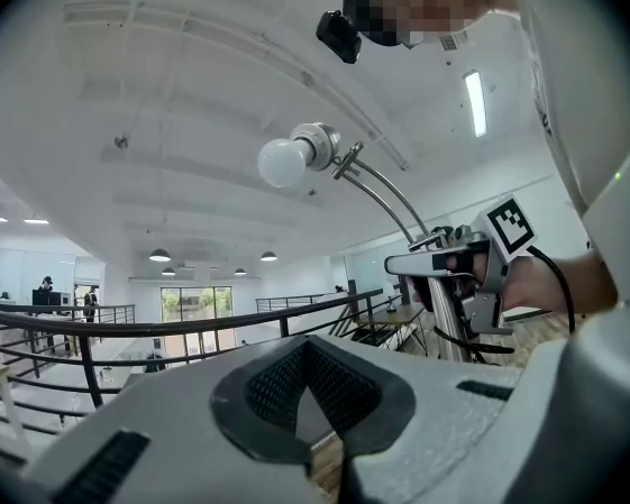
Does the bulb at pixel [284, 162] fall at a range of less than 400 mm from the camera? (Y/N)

Y.

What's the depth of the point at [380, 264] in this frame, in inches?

Depth: 228.5 in.

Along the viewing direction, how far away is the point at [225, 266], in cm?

I'd say 679.0 cm.

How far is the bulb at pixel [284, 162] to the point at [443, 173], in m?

Around 4.319 m, point to point.

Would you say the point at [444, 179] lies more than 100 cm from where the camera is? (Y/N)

Y.

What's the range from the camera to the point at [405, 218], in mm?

Maybe 3727 mm.

